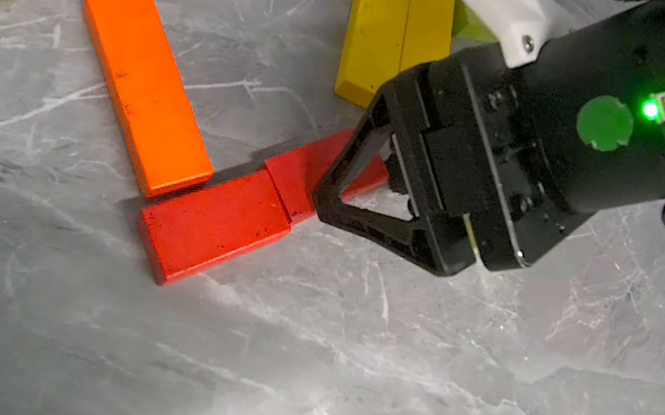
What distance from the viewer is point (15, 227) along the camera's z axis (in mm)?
218

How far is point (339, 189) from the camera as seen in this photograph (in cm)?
23.5

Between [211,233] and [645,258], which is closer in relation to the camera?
[211,233]

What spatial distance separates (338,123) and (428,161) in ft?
0.40

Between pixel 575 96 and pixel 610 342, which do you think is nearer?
pixel 575 96

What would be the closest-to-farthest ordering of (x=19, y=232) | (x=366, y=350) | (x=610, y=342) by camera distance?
(x=19, y=232)
(x=366, y=350)
(x=610, y=342)

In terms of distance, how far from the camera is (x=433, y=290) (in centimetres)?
29.4

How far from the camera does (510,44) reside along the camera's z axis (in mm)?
201

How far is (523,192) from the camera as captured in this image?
0.18 m

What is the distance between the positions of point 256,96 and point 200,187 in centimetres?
5.6

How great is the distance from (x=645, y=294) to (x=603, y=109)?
25.2 centimetres

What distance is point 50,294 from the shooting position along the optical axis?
0.710ft

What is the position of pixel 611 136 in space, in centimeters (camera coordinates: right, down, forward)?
(7.6, -1.8, 15.8)

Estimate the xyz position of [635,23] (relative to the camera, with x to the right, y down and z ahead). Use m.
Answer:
(0.081, -0.046, 0.154)

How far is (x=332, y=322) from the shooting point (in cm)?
26.4

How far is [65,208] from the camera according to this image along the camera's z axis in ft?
0.75

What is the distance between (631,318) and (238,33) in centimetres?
28.0

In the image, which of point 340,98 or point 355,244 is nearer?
point 355,244

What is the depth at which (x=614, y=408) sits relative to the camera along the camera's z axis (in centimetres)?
32.5

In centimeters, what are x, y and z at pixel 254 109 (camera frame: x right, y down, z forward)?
(-3.9, -4.5, 27.9)

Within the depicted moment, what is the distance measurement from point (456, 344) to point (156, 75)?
0.19 m

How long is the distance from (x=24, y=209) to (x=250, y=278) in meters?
0.10

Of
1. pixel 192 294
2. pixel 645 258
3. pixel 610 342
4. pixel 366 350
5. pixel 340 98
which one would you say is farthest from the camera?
pixel 645 258
